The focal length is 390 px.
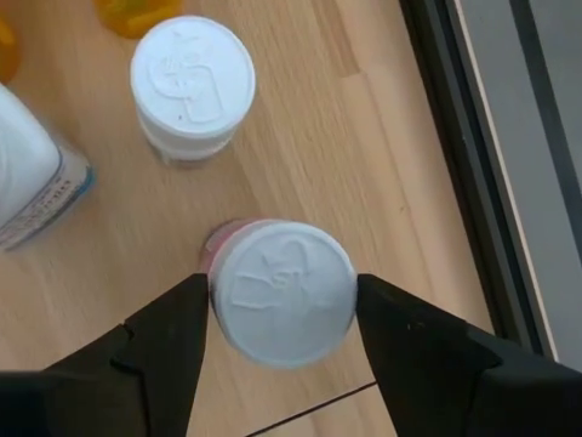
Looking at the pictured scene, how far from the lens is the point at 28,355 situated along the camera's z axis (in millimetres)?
149

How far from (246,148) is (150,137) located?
60 mm

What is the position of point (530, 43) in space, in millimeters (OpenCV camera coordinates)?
(654, -482, 1152)

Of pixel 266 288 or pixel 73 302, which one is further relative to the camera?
pixel 73 302

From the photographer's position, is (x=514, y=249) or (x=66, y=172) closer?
(x=66, y=172)

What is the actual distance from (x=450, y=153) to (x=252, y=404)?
0.182 metres

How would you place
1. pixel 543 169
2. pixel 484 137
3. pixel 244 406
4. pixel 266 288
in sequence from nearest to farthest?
pixel 266 288 → pixel 244 406 → pixel 484 137 → pixel 543 169

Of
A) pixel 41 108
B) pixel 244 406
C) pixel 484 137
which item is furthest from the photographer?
pixel 484 137

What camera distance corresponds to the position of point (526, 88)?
1148 millimetres

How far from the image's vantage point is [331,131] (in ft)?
0.607

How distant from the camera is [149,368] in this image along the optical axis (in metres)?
0.059

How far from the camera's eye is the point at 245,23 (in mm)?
175

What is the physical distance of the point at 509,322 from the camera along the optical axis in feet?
0.839

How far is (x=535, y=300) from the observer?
0.258 m

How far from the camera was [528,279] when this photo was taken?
0.257 meters

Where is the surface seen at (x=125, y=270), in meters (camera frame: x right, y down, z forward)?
(-0.071, 0.022, 0.161)

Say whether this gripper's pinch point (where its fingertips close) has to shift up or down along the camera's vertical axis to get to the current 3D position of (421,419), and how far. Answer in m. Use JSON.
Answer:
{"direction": "down", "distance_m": 0.019}

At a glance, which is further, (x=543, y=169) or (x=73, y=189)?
(x=543, y=169)

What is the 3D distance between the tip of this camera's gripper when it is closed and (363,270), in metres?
0.088

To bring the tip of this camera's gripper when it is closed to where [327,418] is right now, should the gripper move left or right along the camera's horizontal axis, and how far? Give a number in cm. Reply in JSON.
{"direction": "right", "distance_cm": 2.2}

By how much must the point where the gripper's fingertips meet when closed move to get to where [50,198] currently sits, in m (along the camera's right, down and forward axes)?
(-0.071, -0.025, 0.002)

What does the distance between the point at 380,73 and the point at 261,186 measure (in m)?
0.115

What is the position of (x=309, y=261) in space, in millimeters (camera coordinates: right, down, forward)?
(4, 11, 100)

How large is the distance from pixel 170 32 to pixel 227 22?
0.266ft

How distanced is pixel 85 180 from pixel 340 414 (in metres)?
0.189

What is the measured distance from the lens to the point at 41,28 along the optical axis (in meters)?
0.150

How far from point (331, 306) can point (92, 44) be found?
0.144 metres
